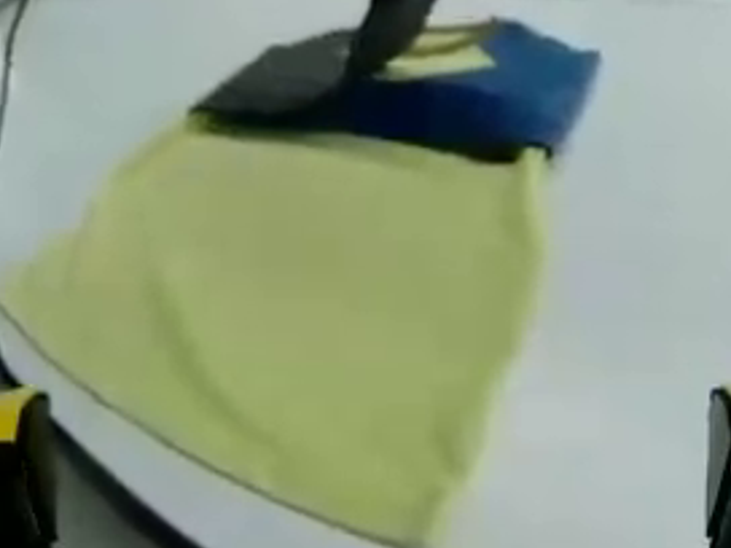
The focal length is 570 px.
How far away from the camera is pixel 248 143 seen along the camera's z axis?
45.5cm

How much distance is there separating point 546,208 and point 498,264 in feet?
0.166

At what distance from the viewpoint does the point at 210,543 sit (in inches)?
9.09

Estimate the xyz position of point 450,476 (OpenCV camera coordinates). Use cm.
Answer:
(3.4, 8.7, 22.9)

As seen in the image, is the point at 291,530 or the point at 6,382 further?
the point at 6,382

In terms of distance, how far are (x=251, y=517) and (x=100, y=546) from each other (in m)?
0.090

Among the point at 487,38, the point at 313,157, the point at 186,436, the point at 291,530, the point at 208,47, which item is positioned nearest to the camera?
the point at 291,530

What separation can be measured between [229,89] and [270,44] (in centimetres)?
13.1

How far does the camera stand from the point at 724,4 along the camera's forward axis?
1.400ft

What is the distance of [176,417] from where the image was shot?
0.284m

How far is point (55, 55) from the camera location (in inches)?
33.13

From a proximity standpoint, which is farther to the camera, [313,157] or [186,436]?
[313,157]

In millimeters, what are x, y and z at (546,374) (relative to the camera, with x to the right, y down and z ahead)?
(81, 48, 250)

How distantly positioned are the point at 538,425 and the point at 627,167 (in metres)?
0.180

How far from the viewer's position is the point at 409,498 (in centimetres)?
22.7

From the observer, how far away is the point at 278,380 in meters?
0.286

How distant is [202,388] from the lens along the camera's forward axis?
293mm
